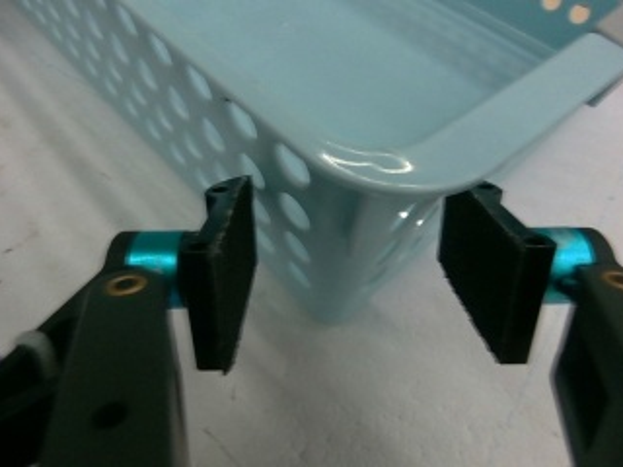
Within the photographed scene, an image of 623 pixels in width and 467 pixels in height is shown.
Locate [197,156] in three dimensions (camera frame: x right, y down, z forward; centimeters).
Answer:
(-3.5, -2.4, 13.0)

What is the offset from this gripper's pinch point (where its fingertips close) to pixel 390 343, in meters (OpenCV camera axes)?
(0.015, 0.025, 0.018)

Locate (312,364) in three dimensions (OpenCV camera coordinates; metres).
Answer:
(0.000, 0.039, 0.125)

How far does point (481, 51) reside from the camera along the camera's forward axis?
0.707 ft

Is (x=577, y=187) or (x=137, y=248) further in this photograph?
(x=577, y=187)

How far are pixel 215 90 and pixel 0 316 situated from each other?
95 millimetres

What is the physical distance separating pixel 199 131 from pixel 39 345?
0.227 ft

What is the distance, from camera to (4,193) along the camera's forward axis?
0.151m

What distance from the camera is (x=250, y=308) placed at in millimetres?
133

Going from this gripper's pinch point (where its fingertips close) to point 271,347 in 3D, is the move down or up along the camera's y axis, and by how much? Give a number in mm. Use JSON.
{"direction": "down", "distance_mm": 26}

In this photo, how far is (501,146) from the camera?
8.3 centimetres

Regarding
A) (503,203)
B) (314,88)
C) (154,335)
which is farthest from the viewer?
(314,88)

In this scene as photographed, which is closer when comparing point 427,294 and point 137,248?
point 137,248

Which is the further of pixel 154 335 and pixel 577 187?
pixel 577 187

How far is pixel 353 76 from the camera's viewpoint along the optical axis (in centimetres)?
19.8

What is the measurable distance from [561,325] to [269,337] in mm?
94

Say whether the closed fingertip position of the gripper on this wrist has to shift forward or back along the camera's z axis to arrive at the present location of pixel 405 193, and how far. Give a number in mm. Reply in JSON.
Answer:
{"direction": "back", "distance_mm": 38}

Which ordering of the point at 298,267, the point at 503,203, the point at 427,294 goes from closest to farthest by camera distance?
the point at 298,267 → the point at 427,294 → the point at 503,203

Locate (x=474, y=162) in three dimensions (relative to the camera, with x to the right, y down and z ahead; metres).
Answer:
(0.030, -0.013, 0.079)

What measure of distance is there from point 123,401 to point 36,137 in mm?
156

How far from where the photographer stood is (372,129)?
0.591ft

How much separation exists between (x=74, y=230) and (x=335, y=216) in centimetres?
10.1

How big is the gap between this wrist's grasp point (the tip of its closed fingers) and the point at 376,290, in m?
0.030

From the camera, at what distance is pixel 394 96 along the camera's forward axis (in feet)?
0.633

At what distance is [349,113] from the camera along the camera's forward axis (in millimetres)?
185

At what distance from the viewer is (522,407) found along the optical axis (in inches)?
4.80

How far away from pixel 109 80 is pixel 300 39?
9.5cm
